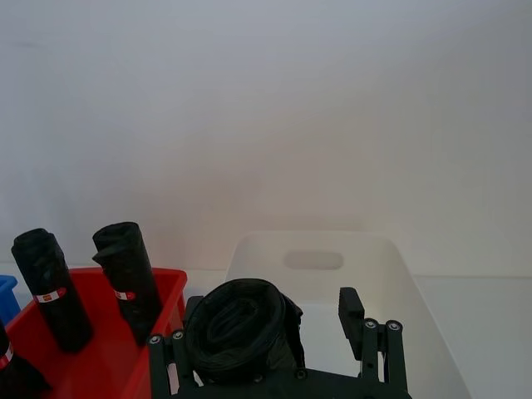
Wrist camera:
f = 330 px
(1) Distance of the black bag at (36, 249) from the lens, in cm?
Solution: 34.2 centimeters
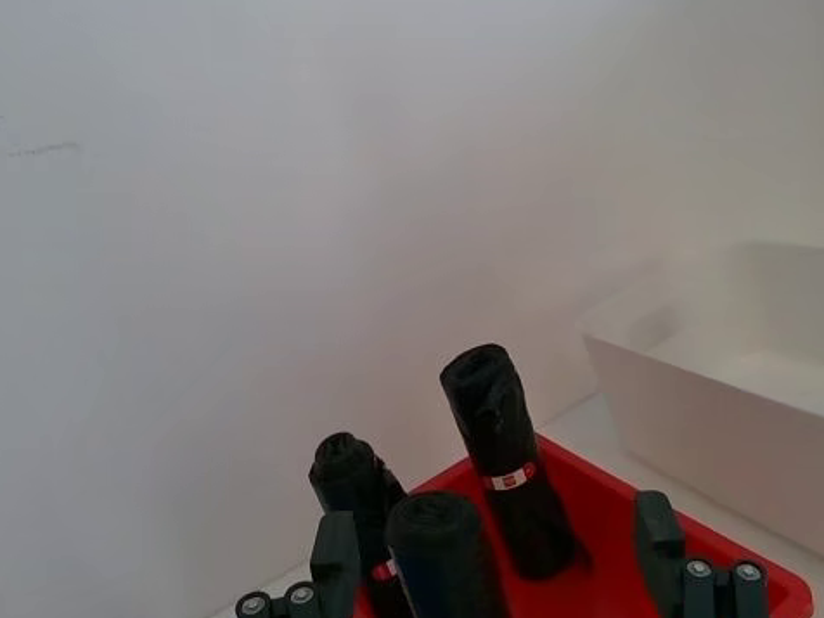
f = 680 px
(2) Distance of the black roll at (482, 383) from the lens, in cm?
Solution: 39.1 centimeters
